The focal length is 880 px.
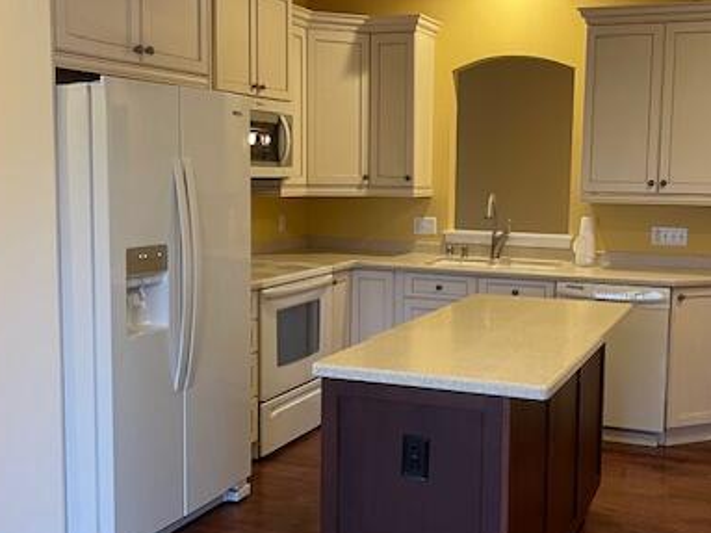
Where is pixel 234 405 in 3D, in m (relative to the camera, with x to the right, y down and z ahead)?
(-0.52, 0.61, 3.89)

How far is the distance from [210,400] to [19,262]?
3.11 feet

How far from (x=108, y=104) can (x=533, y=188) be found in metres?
3.12

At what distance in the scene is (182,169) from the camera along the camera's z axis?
3418 millimetres

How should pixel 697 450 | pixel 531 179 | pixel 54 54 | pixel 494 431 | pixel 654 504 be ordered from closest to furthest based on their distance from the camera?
pixel 494 431 < pixel 54 54 < pixel 654 504 < pixel 697 450 < pixel 531 179

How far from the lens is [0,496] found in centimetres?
342

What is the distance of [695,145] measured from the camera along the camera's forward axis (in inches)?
185

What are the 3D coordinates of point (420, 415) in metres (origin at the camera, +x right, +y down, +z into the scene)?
(0.19, 0.42, 2.48)

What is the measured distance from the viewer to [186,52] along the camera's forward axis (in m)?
3.92

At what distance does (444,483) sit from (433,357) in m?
0.37

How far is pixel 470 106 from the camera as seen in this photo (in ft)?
18.4

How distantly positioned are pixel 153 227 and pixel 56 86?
23.2 inches

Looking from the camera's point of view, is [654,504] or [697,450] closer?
[654,504]

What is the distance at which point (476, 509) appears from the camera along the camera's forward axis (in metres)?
2.45

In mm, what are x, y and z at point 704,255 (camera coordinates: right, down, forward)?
(2044, -65, 4992)

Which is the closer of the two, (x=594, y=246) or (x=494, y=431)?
(x=494, y=431)

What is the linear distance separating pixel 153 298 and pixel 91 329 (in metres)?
0.32

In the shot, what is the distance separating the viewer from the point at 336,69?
536cm

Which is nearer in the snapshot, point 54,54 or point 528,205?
point 54,54

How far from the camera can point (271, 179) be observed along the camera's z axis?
4930 mm

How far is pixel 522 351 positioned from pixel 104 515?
165 cm

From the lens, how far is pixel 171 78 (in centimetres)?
383

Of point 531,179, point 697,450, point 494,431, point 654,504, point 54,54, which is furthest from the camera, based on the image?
point 531,179
